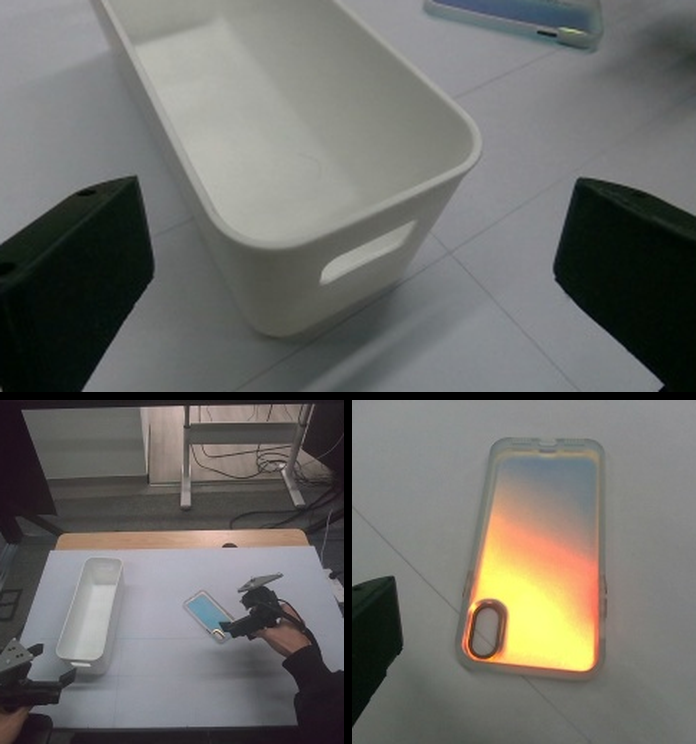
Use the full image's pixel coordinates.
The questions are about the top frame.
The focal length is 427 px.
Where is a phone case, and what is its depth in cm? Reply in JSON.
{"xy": [516, 16], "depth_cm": 36.6}
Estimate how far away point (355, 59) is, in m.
0.195
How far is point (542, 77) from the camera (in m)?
0.323
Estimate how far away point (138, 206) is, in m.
0.088
